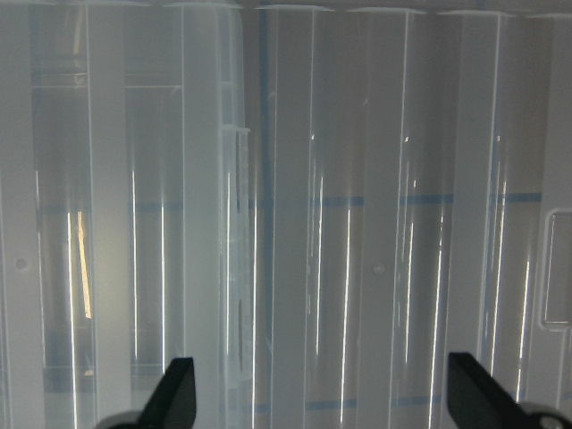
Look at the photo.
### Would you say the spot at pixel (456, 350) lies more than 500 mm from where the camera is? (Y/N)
N

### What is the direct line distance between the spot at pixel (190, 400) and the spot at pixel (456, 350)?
314 mm

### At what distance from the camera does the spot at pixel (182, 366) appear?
137 mm

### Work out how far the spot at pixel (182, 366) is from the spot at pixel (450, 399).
92 mm

